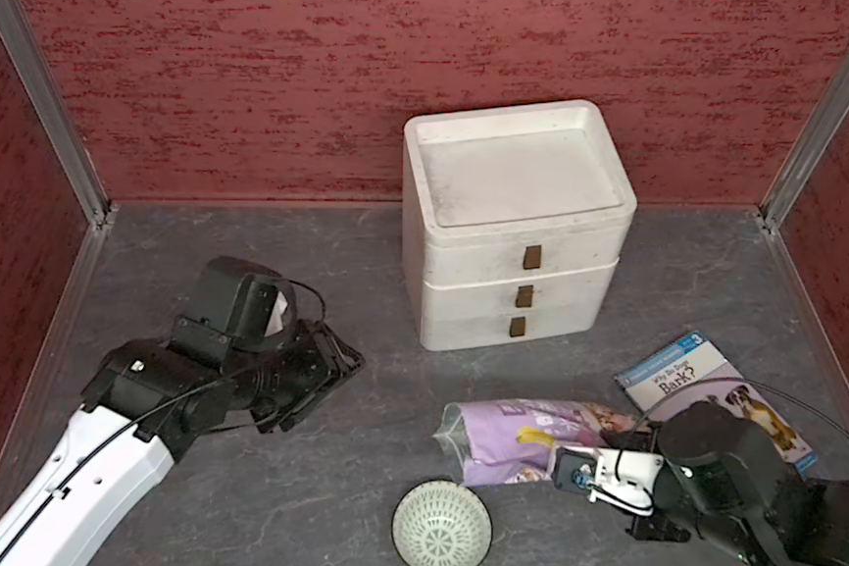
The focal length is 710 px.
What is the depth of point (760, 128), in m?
1.142
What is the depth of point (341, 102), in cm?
110.3
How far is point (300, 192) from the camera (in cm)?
125.8
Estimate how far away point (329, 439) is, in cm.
95.6
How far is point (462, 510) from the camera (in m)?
0.866
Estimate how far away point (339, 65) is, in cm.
105.1
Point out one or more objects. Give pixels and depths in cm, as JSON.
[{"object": "white patterned breakfast bowl", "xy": [441, 529], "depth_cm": 87.0}]
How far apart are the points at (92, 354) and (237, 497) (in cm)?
32.5
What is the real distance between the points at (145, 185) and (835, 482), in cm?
109.5
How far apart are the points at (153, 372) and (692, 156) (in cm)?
98.6
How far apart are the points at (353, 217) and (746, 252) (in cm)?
66.3
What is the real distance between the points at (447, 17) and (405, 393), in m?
0.530
